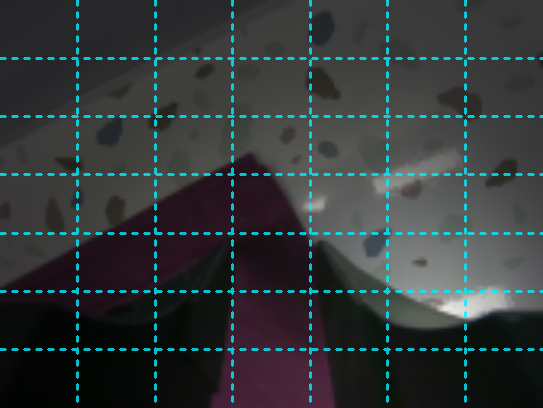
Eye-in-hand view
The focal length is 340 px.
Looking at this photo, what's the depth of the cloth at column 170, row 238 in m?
Approximately 0.173 m.
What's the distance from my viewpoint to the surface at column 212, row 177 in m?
Approximately 0.168 m.
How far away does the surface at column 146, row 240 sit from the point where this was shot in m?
Approximately 0.176 m.
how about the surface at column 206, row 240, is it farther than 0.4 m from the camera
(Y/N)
N.
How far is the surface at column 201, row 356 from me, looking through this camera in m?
Approximately 0.083 m.
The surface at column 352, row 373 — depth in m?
Approximately 0.077 m.
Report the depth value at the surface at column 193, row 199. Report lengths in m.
Approximately 0.170 m.
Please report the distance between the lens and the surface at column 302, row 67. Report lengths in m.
Approximately 0.158 m.
